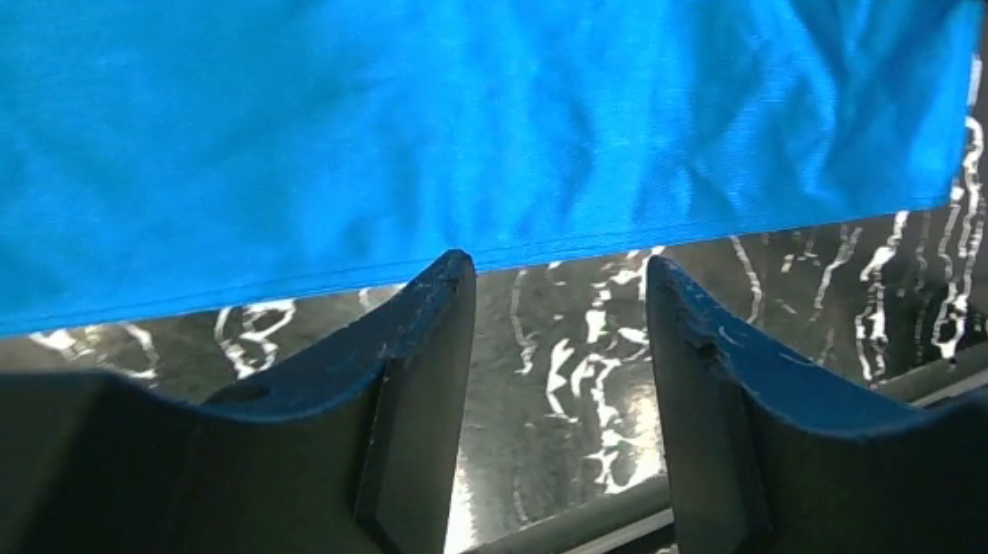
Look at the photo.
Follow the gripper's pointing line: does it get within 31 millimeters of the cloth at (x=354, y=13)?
No
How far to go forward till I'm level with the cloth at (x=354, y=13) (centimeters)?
9.3 centimeters.
